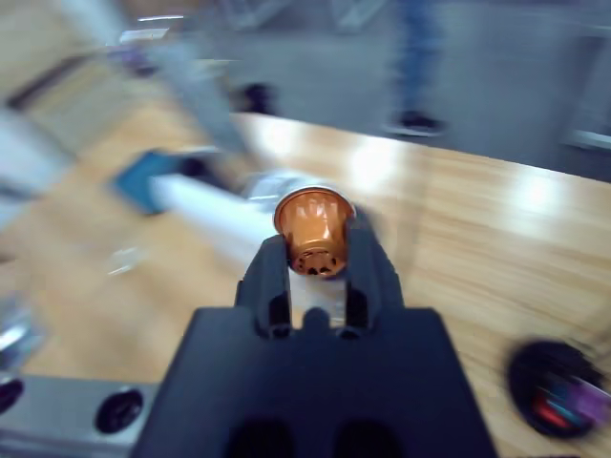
Question: Report the depth value at the spot at pixel (200, 217). Measure in inches.
Answer: 13.0 in

Question: Depth of the spot at pixel (426, 305) from the viewer? Measure in inches.
Answer: 16.2 in

Question: How much distance separates the camera from the spot at pixel (195, 156)? Measure in inches.
Answer: 13.4 in

Question: Camera-to-spot at pixel (283, 85) range? Measure in inches.
Answer: 93.8 in

